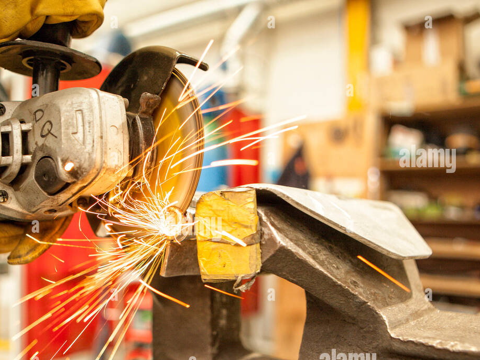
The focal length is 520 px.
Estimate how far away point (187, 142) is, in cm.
41.9
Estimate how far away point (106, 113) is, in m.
0.38
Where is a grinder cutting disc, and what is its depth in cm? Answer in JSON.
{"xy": [177, 143], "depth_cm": 42.1}
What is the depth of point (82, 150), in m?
0.37
